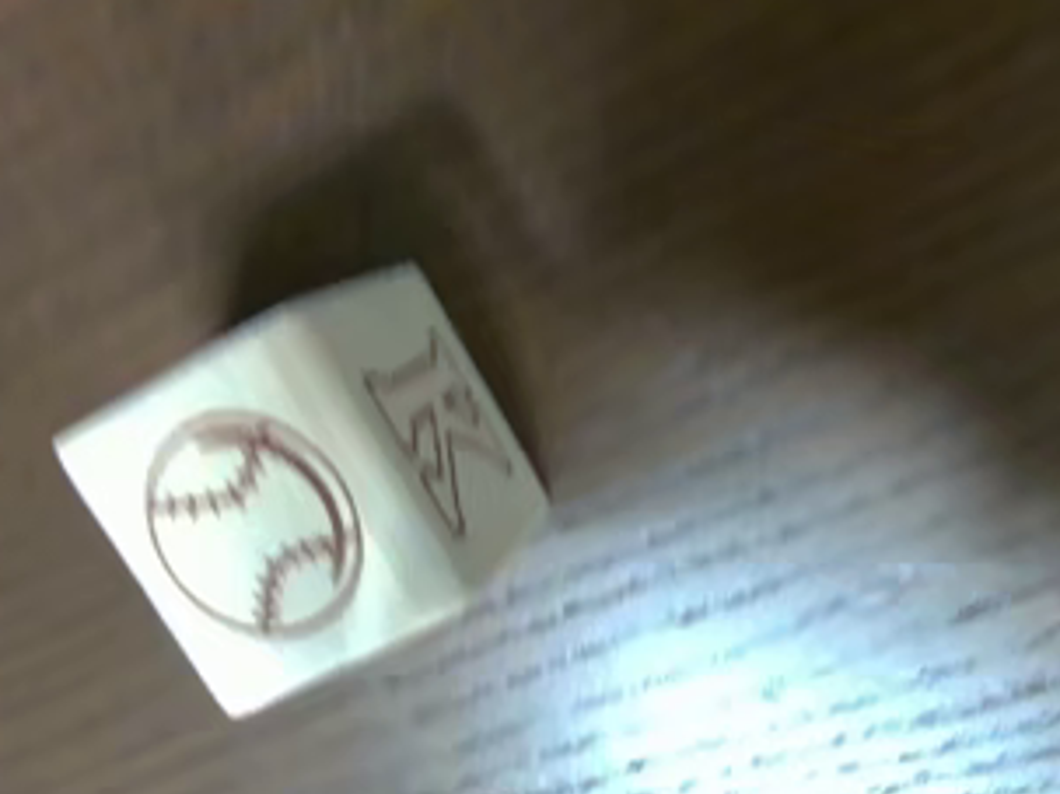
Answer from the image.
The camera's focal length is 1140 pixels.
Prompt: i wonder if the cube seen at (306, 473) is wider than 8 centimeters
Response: No

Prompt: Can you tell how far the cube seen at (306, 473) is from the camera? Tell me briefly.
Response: The camera is separated from the cube seen at (306, 473) by 9.9 centimeters.

